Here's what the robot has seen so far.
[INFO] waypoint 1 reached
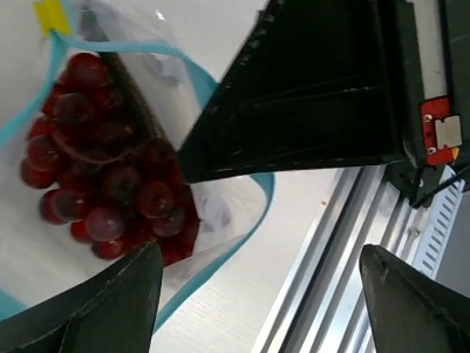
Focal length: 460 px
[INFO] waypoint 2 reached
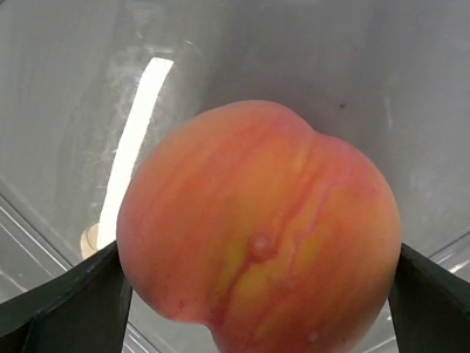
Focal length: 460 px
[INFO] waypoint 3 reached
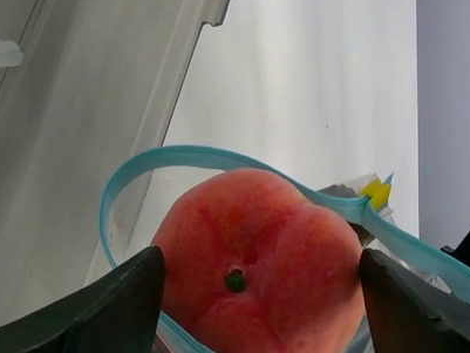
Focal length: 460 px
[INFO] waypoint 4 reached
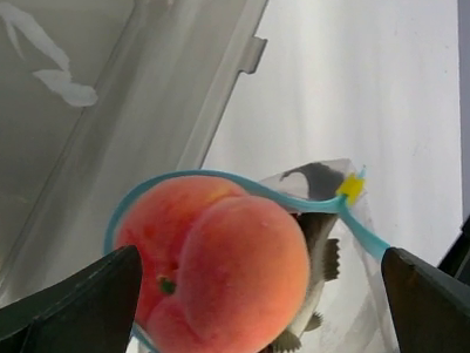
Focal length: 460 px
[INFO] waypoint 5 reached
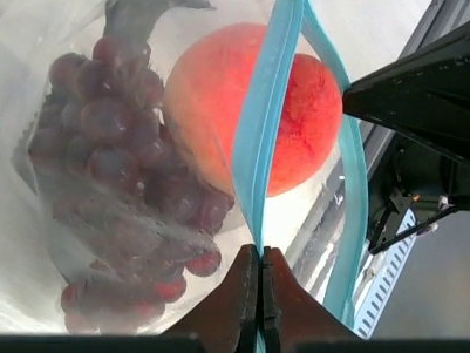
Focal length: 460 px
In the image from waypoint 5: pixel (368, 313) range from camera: 0.50 m
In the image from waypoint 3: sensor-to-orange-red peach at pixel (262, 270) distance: 0.14 m
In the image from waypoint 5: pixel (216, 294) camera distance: 0.10 m
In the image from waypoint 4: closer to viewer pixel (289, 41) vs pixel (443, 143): Pixel (289, 41)
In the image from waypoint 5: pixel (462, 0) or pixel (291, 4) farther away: Pixel (462, 0)
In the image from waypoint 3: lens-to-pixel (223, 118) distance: 0.45 m
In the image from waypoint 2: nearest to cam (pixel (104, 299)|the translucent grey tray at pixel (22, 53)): Pixel (104, 299)
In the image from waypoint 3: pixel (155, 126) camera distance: 0.28 m
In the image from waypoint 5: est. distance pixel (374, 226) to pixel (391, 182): 0.06 m
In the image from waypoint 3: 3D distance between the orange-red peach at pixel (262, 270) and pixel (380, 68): 0.63 m
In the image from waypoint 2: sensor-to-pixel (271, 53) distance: 0.16 m
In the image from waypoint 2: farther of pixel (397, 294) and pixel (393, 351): Pixel (393, 351)
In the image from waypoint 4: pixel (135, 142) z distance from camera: 0.41 m
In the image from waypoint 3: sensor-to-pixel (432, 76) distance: 0.87 m
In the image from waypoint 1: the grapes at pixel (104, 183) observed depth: 0.24 m
